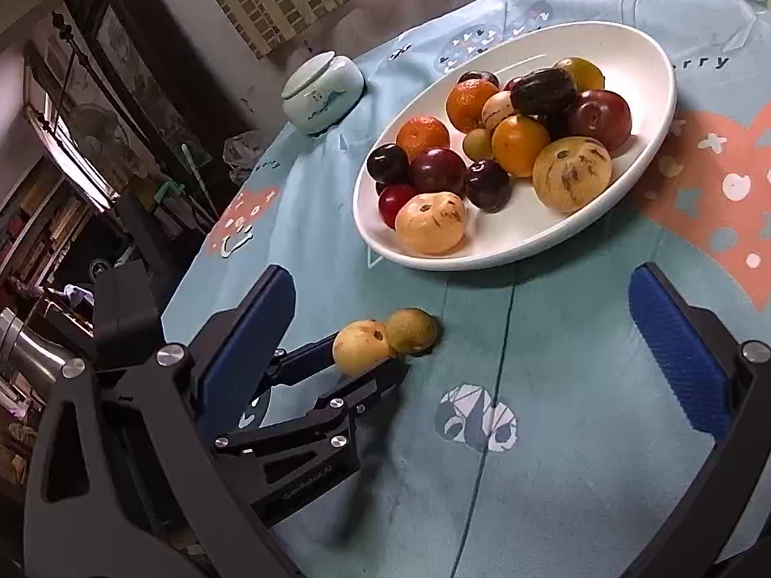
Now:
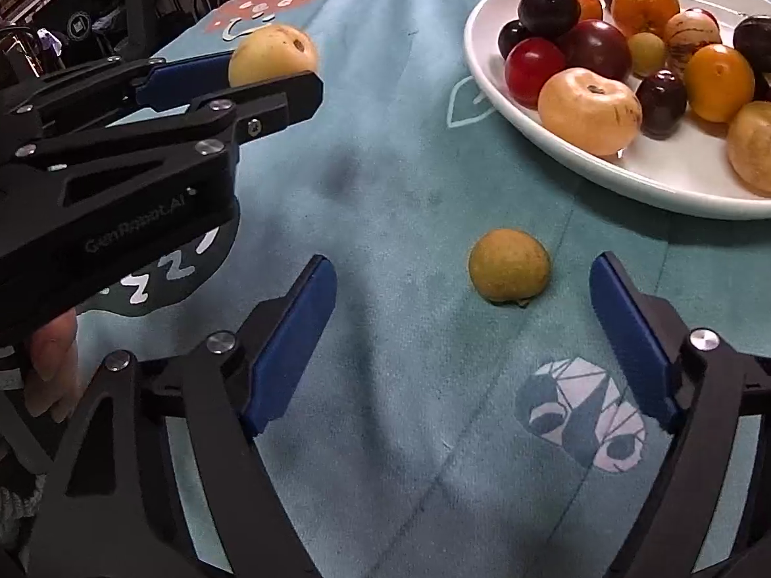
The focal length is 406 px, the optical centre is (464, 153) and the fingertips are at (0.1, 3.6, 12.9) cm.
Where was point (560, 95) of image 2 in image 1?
[401, 224]
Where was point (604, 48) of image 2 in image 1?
[433, 170]
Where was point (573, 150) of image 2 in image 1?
[419, 261]
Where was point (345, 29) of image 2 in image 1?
[298, 219]
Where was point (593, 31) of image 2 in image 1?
[424, 161]
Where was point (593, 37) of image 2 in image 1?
[424, 165]
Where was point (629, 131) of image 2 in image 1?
[456, 224]
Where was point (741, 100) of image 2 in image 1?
[536, 151]
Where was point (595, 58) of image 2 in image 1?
[427, 181]
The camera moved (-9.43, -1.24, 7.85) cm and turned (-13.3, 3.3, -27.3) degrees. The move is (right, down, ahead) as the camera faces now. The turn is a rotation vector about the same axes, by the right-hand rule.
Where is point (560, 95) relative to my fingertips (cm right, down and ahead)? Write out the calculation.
In image 1: (401, 224)
Lens distortion: small
With the camera's turn undone = (401, 224) rotated by (13.3, -3.3, 27.3) degrees = (374, 90)
Disparity in x = 374 - 560 = -186 px
Pixels from centre = 374 - 464 = -90 px
Depth = (focal length * move right - pixels from centre * move ahead) / disparity = (406 * (-9.43) - (-90) * 7.85) / (-186) = (-3828.58 - (-706.5)) / (-186) = -3122.08 / (-186) = 16.8 cm
Right of the camera: about 4.1 cm
Down from the camera: about -2.5 cm
From the fingertips = (right, down, depth) - fingertips = (4.1, -2.5, 16.8) - (0.1, 3.6, 12.9) = (4.0, -6.1, 3.9) cm
If I closed now, would that point be between the fingertips? no
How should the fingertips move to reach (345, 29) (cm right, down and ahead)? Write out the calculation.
In image 1: (298, 219)
Lens distortion: too large to triangulate
Estimated depth: about 31.8 cm
Right of the camera: about -10.0 cm
Down from the camera: about -10.4 cm
From the fingertips = (right, down, depth) - fingertips = (-10.0, -10.4, 31.8) - (0.1, 3.6, 12.9) = (-10.1, -14.0, 18.9) cm
If I closed now, would that point be between the fingertips? no
